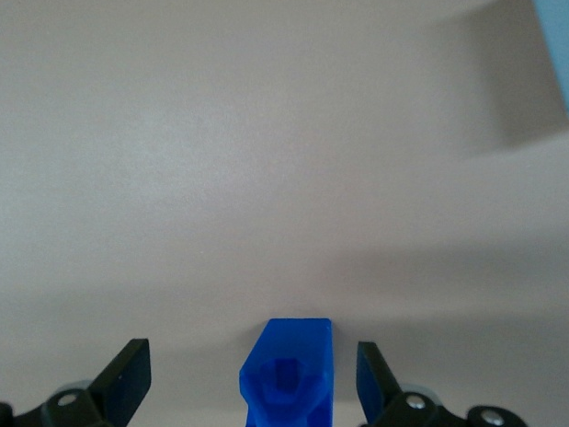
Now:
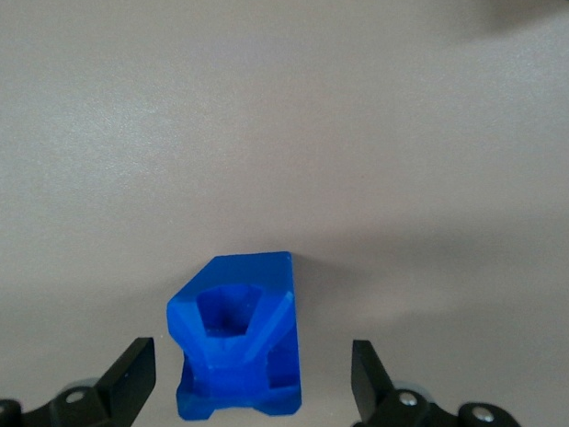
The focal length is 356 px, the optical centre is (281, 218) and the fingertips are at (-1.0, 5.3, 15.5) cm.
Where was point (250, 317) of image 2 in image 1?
[296, 385]
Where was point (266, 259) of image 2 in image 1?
[310, 330]
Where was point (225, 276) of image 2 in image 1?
[279, 348]
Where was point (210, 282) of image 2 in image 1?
[268, 354]
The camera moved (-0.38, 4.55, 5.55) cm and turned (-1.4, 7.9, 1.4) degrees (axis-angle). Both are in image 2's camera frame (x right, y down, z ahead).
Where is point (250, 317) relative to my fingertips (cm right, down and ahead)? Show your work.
In image 1: (296, 385)
Lens distortion: small
Without the rotation = (296, 385) rotated by (1.4, -7.9, -1.4) degrees = (251, 375)
Disparity in y = 375 - 317 = 58 px
Pixels from centre = 375 - 218 = 157 px
Depth = (focal length · move down - pixels from centre · move ahead) / disparity = (356 · 4.55 - 157 · 5.55) / 58 = (1619.8 - 871.35) / 58 = 748.45 / 58 = 12.9 cm
Right of the camera = (x - centre x) · depth / focal length = (250 - 281) · 12.9 / 356 = -1.1 cm
Down from the camera = (y - centre y) · depth / focal length = (317 - 218) · 12.9 / 356 = 3.6 cm
Offset = (right, down, depth) - fingertips = (-1.1, 3.6, 12.9) - (-1.0, 5.3, 15.5) = (-0.1, -1.7, -2.6) cm
Is that point where the fingertips would close? no
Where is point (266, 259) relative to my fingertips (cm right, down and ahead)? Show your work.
In image 1: (310, 330)
Lens distortion: small
Without the rotation = (310, 330) rotated by (1.4, -7.9, -1.4) degrees = (263, 320)
Disparity in y = 320 - 259 = 61 px
Pixels from centre = 320 - 218 = 102 px
Depth = (focal length · move down - pixels from centre · move ahead) / disparity = (356 · 4.55 - 102 · 5.55) / 61 = (1619.8 - 566.1) / 61 = 1053.7 / 61 = 17.3 cm
Right of the camera = (x - centre x) · depth / focal length = (266 - 281) · 17.3 / 356 = -0.7 cm
Down from the camera = (y - centre y) · depth / focal length = (259 - 218) · 17.3 / 356 = 2.0 cm
Offset = (right, down, depth) - fingertips = (-0.7, 2.0, 17.3) - (-1.0, 5.3, 15.5) = (0.3, -3.3, 1.8) cm
Is that point where the fingertips would close? no
